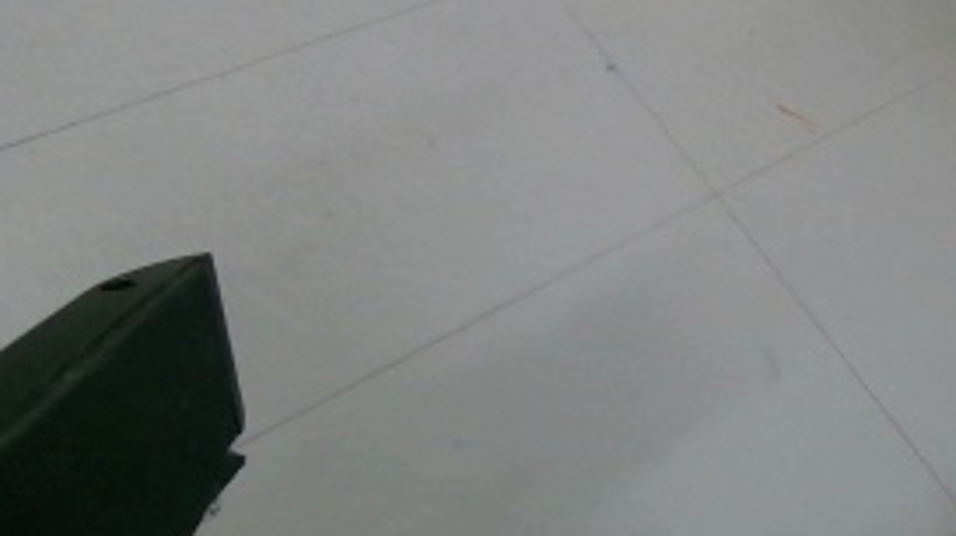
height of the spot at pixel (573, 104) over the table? Its height is 0.0 inches.
